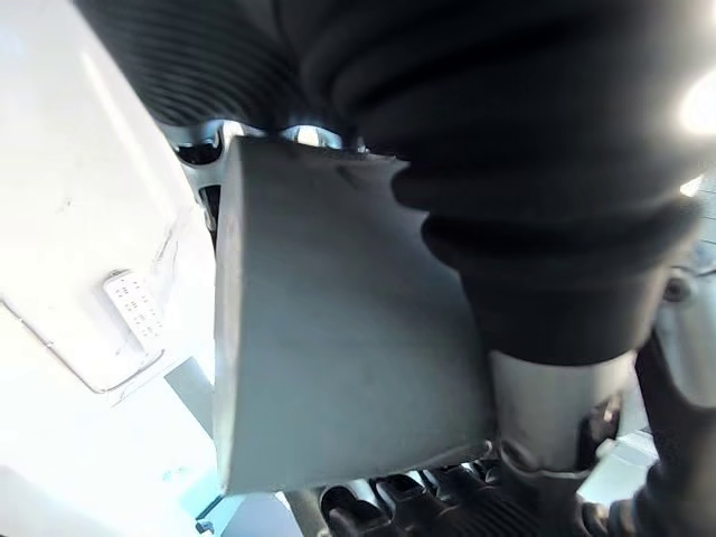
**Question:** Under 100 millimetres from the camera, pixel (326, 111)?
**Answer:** yes

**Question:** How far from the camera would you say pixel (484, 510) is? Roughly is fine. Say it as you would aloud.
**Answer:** eighty-six millimetres

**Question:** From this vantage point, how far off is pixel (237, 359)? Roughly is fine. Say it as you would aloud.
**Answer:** sixty-eight millimetres

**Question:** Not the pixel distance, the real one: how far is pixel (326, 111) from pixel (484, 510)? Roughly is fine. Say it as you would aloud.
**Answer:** one hundred five millimetres

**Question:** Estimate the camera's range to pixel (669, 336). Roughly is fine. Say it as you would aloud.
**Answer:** seventy-seven millimetres

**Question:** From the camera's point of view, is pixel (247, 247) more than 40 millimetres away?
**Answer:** yes

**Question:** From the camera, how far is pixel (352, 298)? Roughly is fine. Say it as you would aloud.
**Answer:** seventy-six millimetres

